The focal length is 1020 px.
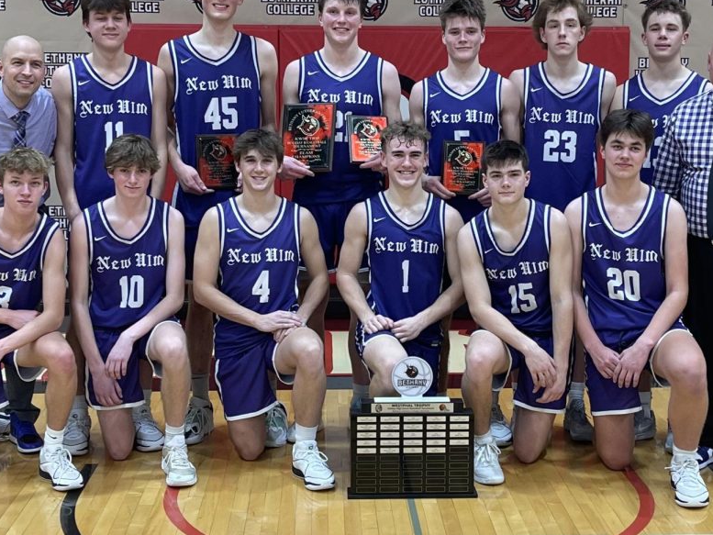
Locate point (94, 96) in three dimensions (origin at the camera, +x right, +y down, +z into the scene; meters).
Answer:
(-1.23, -0.81, 4.88)

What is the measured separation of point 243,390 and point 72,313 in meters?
0.82

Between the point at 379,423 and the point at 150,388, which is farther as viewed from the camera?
the point at 150,388

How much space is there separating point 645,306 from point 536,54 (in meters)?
3.94

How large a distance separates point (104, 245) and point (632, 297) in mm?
2303

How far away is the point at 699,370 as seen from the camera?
4.10 m

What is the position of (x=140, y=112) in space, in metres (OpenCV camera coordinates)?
(-1.02, -0.74, 4.90)

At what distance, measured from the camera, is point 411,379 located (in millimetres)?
4207

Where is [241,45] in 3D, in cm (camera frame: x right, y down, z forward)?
(-56, -109, 501)

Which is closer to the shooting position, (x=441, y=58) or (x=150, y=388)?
(x=150, y=388)

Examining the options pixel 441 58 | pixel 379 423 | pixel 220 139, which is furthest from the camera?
pixel 441 58

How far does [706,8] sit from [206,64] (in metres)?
4.80

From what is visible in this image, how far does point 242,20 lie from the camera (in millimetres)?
8009

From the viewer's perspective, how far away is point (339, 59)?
4.99 meters

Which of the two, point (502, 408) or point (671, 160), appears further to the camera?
point (502, 408)

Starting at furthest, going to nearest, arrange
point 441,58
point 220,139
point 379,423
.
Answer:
point 441,58 → point 220,139 → point 379,423

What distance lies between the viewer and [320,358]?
14.4 ft

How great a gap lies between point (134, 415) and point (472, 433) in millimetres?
1689

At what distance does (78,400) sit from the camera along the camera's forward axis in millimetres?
4876

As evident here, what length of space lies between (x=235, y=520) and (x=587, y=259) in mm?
1824

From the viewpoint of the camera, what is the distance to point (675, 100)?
190 inches

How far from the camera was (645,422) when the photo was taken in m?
4.92

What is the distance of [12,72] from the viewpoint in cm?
462
